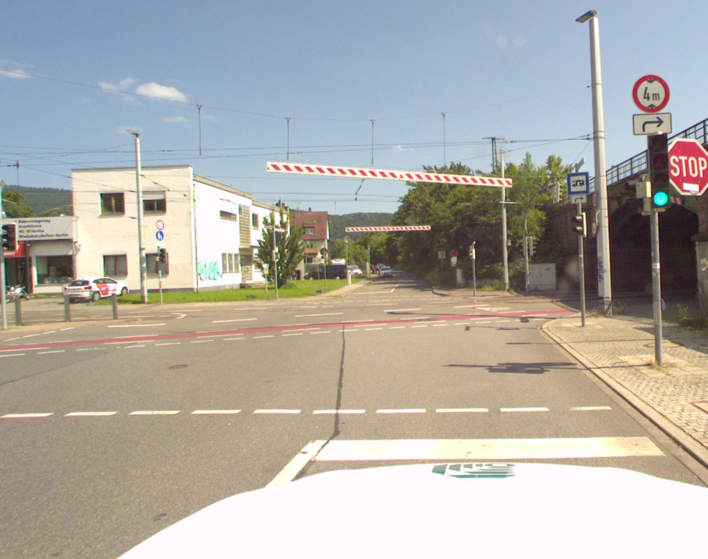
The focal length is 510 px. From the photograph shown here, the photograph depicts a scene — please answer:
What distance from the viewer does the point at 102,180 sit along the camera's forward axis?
130ft

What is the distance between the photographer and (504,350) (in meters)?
9.82

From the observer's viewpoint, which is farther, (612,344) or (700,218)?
(700,218)

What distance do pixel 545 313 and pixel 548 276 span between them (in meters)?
15.4

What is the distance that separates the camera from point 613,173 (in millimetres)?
25178

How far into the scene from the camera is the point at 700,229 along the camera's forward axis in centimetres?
1682

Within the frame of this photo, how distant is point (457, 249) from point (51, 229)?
28.2m

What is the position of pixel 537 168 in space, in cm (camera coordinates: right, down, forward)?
(2018, -1200, 5252)

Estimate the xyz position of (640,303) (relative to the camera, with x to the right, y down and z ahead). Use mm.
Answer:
(12483, 1040, 20105)

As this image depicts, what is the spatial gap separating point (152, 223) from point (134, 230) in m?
1.28

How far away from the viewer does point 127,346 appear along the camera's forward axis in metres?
12.9

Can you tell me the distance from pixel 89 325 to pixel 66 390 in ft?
37.9

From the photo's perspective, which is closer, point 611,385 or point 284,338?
point 611,385

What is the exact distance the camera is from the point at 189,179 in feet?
126

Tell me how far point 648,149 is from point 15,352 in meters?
13.3

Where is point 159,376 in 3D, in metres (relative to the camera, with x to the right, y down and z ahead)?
(-2.88, 1.48, 8.85)

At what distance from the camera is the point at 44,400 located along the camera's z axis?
7491 mm

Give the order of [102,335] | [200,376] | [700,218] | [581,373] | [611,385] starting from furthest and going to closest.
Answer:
1. [700,218]
2. [102,335]
3. [200,376]
4. [581,373]
5. [611,385]

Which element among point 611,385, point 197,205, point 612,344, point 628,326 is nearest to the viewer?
point 611,385

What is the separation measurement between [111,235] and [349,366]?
115 ft

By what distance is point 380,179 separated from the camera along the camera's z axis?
14421 mm

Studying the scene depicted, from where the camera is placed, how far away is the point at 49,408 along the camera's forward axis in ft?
23.1

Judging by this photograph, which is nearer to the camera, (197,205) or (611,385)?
(611,385)
